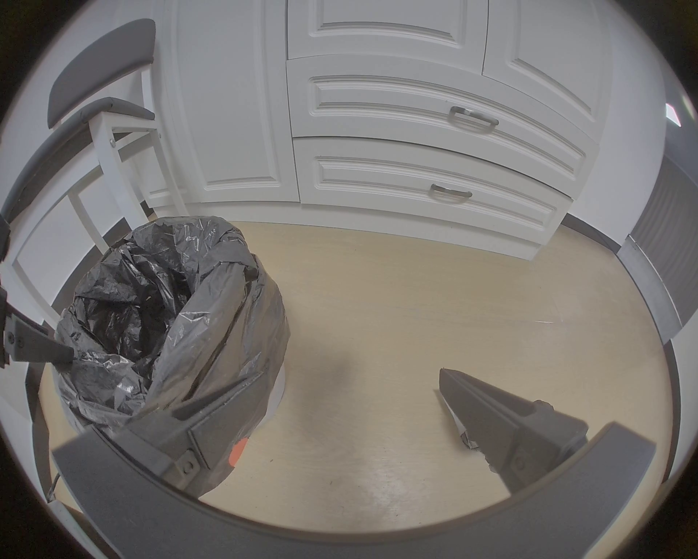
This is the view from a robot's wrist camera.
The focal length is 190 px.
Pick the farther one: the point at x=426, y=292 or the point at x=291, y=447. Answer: the point at x=426, y=292
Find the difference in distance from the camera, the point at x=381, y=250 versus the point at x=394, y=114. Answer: 7.8 inches
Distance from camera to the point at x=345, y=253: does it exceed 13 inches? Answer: yes
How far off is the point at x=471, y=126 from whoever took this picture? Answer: 11.2 inches
